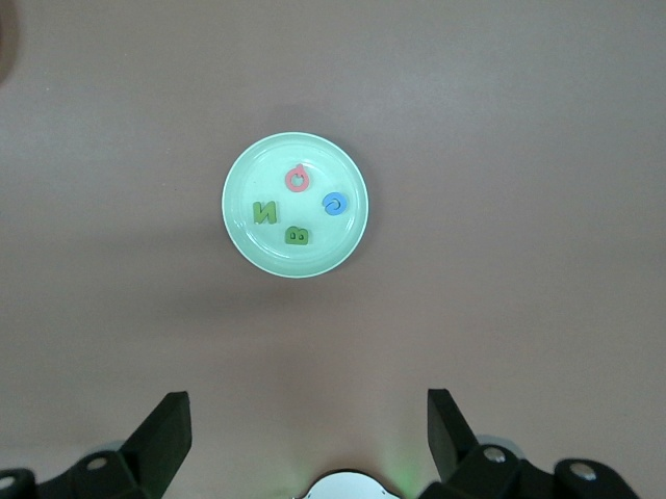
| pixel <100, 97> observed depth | 54 cm |
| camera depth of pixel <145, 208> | 57 cm |
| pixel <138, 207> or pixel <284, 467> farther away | pixel <284, 467> |
